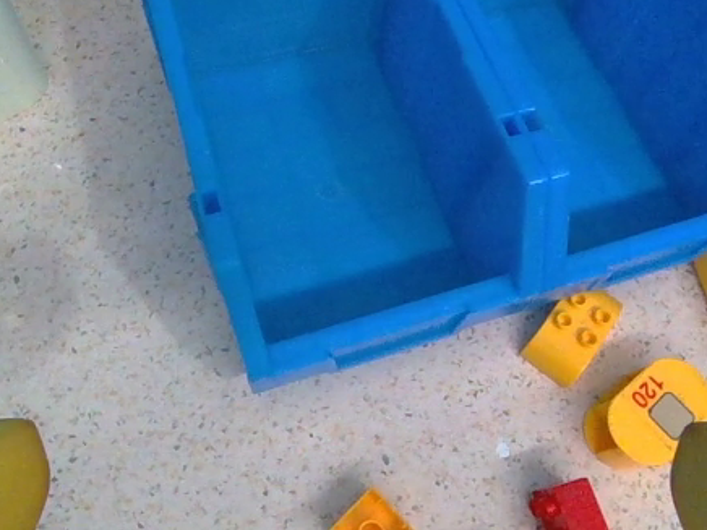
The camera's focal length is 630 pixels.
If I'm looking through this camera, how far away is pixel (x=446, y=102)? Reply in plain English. That's 13.4 inches.
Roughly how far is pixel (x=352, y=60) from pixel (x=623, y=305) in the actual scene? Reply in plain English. 9.4 inches or so.
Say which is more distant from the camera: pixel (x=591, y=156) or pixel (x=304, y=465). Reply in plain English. pixel (x=591, y=156)
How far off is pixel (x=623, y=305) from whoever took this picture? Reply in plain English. It's 15.1 inches away.
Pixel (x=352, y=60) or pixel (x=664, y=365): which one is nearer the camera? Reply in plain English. That's pixel (x=664, y=365).
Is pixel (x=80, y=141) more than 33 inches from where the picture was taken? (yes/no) No
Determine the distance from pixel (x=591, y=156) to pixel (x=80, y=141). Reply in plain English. About 13.2 inches apart.
